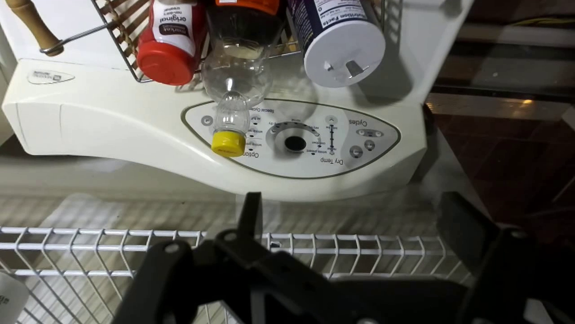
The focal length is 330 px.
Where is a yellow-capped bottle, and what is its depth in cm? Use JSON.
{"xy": [228, 143], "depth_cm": 34.2}
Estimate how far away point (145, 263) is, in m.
0.10
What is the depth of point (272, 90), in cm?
56.8
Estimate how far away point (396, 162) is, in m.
0.56
